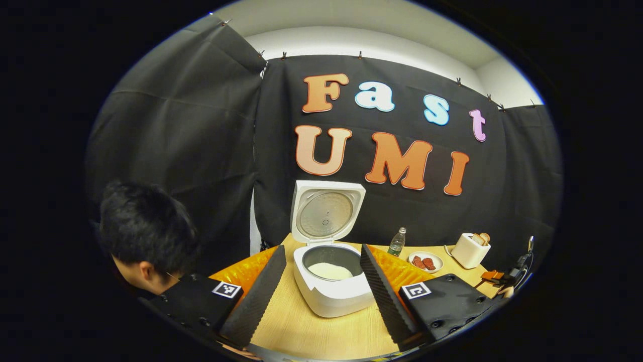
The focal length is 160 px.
The distance between the camera and the point at x=271, y=239 comes out to 109.9 cm.
The distance between the camera and the white rice cooker near x=332, y=297 comes out to 24.2 cm.
The image puts the point at x=401, y=265 at a depth of 9.7 cm.
By my estimate, the point at x=290, y=259 is 63.4 cm from the camera.
Comparing the point at x=270, y=157 with the point at x=214, y=184, the object at greater depth is the point at x=270, y=157.
